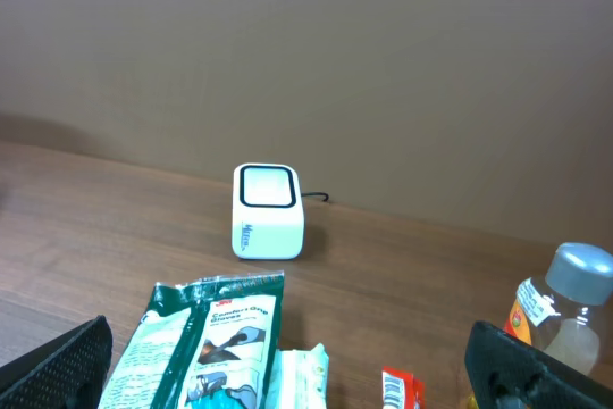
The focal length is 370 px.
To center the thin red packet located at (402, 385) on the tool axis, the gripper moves 7.9 cm right and 15.3 cm down.
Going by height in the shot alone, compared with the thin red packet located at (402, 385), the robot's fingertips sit higher.
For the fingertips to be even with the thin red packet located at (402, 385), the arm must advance 11.1 cm.
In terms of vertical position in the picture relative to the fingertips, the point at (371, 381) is further down.
